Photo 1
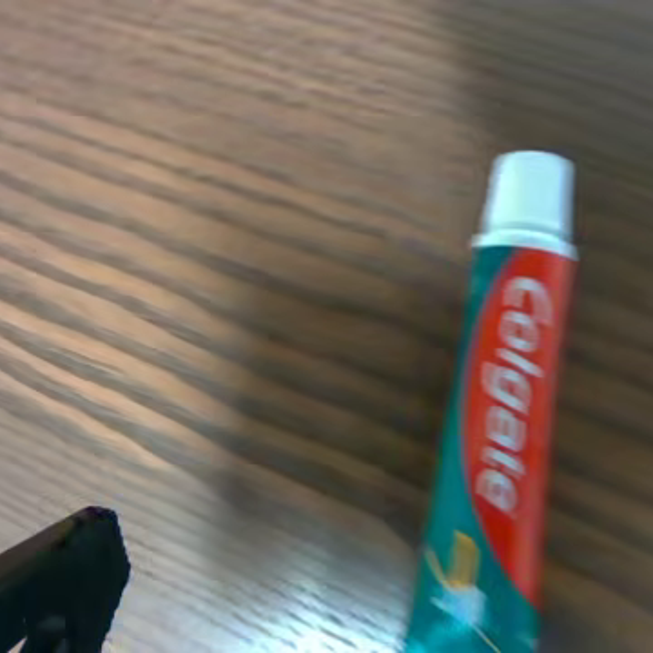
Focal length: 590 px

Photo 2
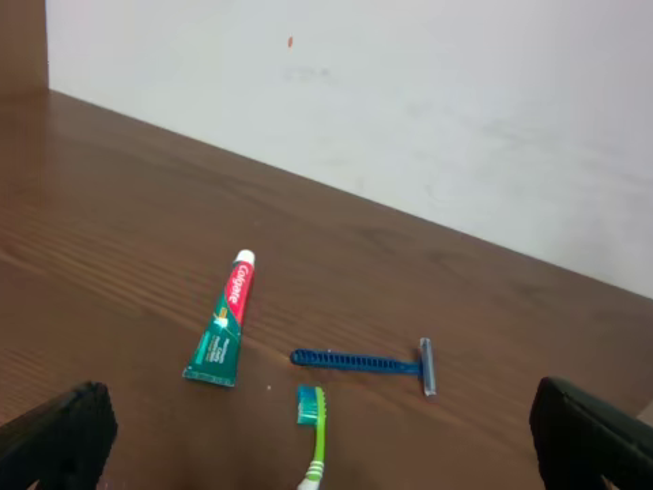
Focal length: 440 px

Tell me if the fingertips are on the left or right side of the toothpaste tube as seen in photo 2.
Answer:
right
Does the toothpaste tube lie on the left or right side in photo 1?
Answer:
right
